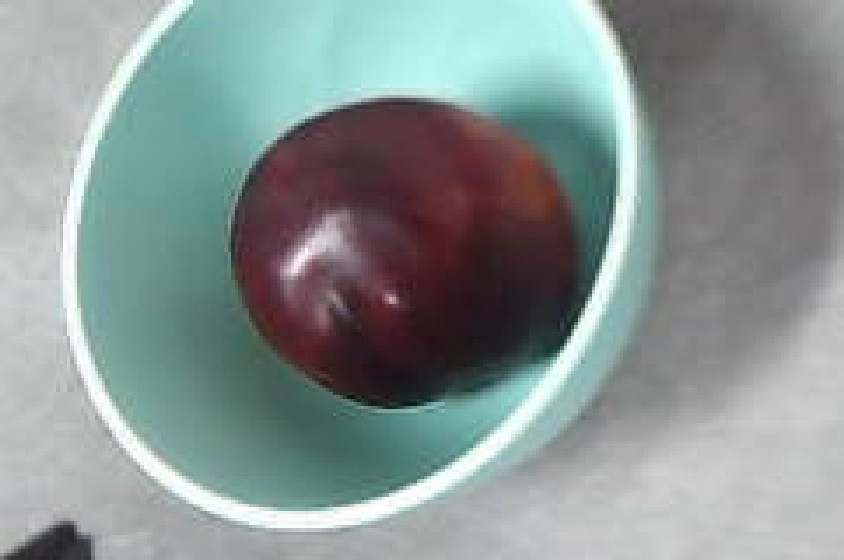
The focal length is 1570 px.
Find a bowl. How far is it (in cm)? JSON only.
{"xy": [162, 110], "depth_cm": 31.8}
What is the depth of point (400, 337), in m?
0.28
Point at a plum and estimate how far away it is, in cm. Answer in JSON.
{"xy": [407, 253], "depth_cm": 27.8}
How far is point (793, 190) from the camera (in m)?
0.31
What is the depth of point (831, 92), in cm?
31.5
